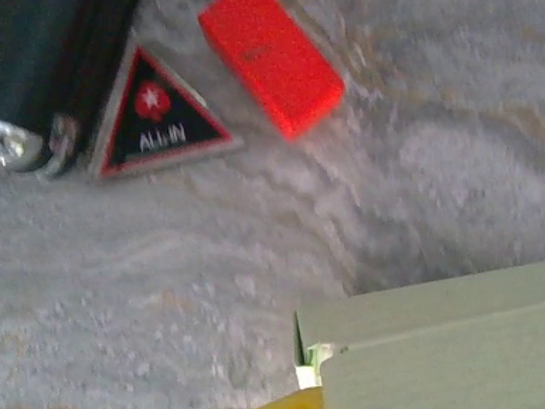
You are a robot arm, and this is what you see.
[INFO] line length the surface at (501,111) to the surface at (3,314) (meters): 0.239
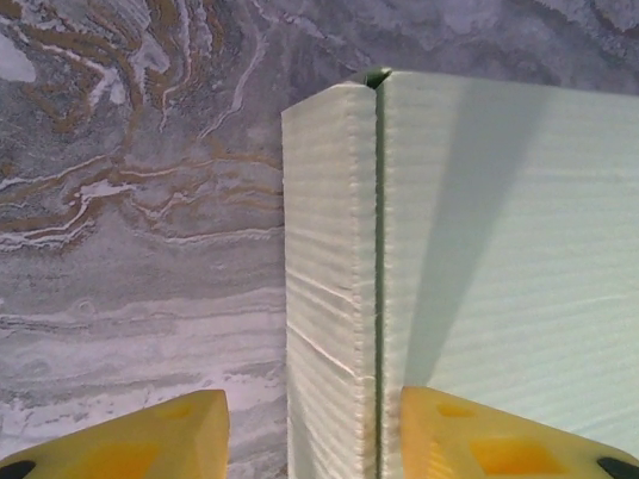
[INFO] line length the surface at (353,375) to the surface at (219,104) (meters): 0.071
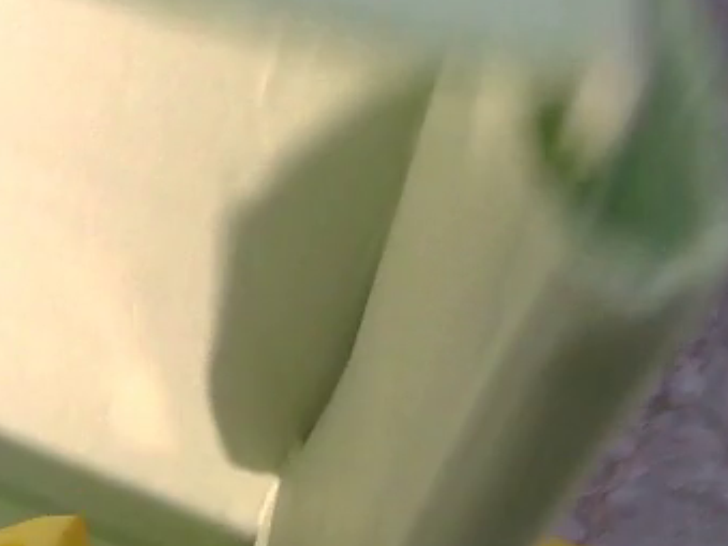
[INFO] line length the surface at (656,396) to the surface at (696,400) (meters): 0.014
